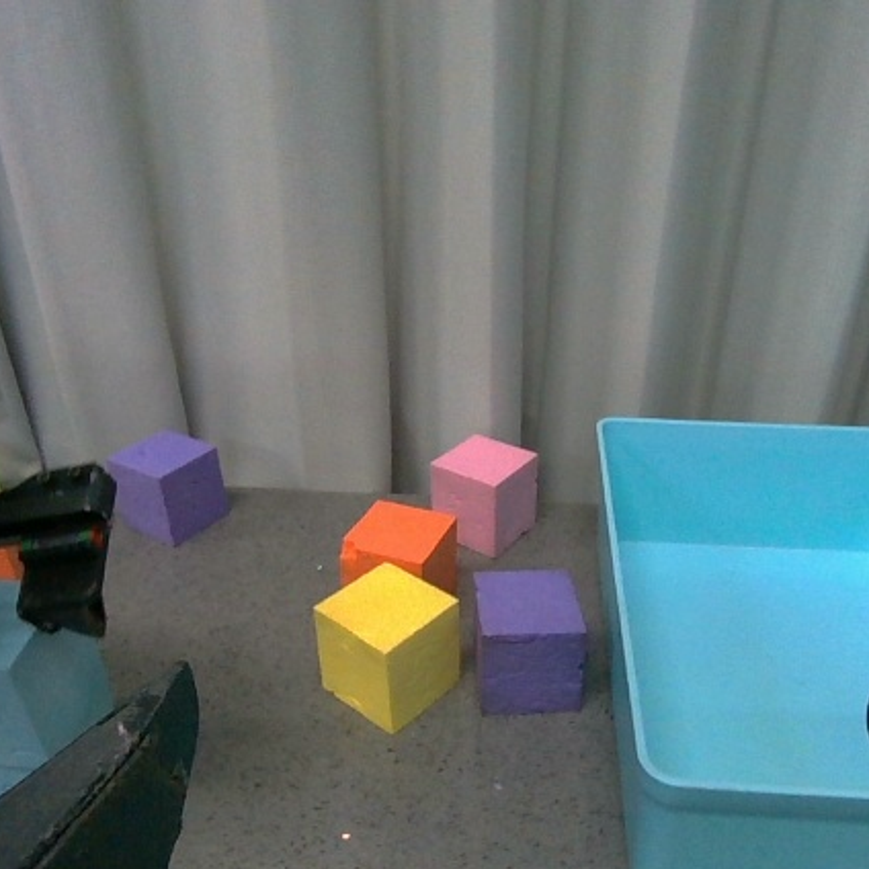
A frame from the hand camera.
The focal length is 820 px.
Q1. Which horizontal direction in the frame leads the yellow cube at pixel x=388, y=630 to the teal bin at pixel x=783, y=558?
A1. Right

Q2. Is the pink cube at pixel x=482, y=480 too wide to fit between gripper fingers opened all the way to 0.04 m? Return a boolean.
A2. True

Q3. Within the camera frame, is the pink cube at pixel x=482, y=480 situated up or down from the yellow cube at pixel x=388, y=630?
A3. Up

